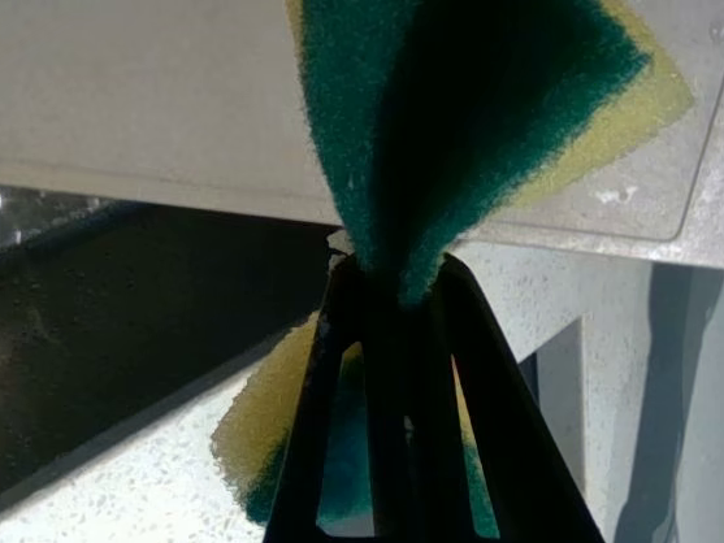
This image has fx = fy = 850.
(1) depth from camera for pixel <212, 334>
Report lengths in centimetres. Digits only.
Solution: 41
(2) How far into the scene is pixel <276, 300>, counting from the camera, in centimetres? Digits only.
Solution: 44
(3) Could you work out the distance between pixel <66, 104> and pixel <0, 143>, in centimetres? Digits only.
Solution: 3
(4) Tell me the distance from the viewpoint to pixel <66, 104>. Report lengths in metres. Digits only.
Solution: 0.30
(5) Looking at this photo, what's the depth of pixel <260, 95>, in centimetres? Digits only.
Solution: 30
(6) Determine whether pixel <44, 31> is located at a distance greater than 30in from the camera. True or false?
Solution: false
